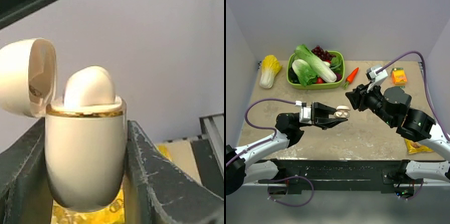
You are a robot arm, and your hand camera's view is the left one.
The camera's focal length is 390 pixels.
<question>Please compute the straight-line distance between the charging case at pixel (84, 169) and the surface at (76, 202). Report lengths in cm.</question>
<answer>Taking depth into account, the charging case at pixel (84, 169) and the surface at (76, 202) are 1.0 cm apart.</answer>
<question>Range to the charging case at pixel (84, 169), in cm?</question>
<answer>The distance between the lens and the charging case at pixel (84, 169) is 10.5 cm.</answer>
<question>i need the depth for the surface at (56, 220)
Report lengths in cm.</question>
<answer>The camera sees the surface at (56, 220) at a depth of 62.1 cm.</answer>
